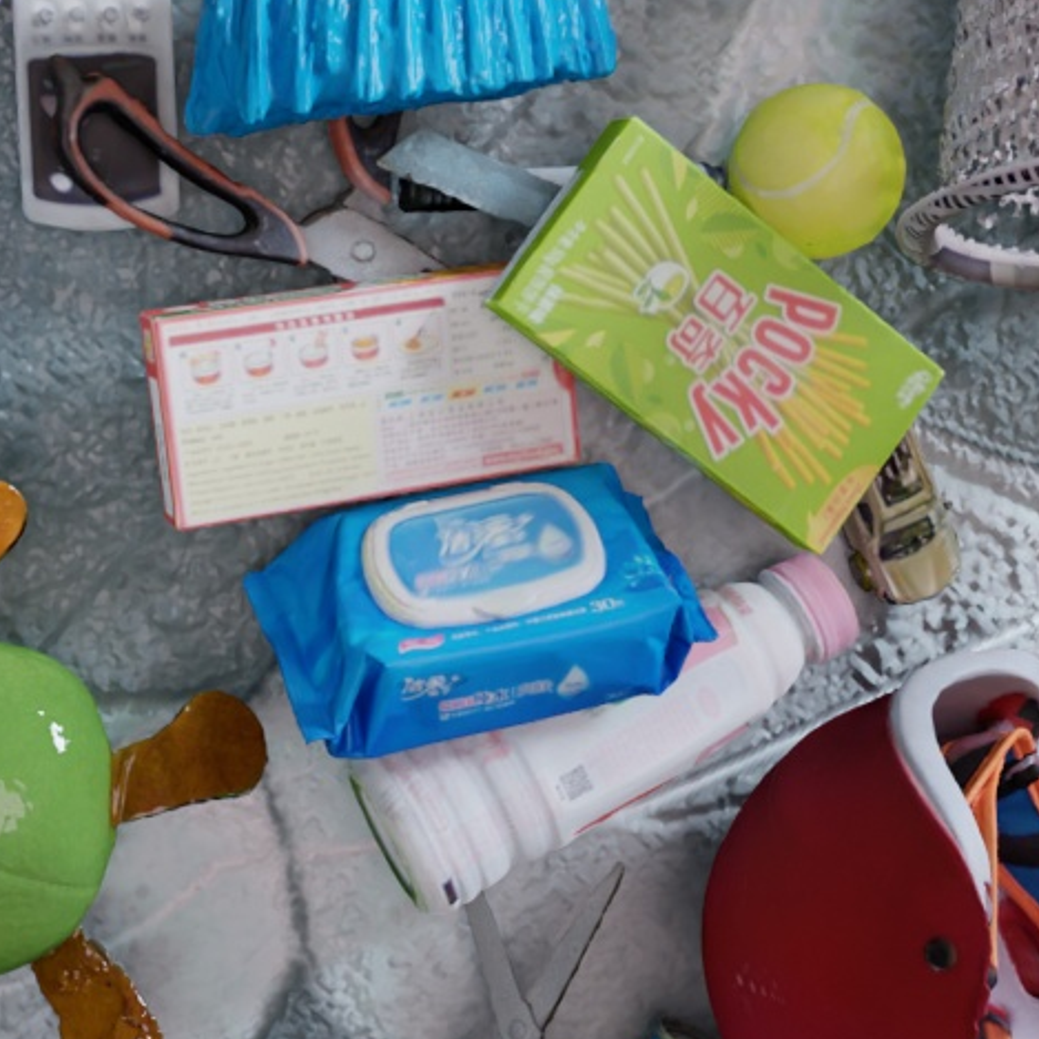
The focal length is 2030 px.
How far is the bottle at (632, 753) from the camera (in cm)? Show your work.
Edges: (379, 846), (856, 612)
True size ≈ 20.0 cm
Apparent size = sqrt((856 - 379)^2 + (846 - 612)^2) = 531 px
Depth = focal length * true size / apparent size = 2030 * 20.0 / 531 = 76.5 cm
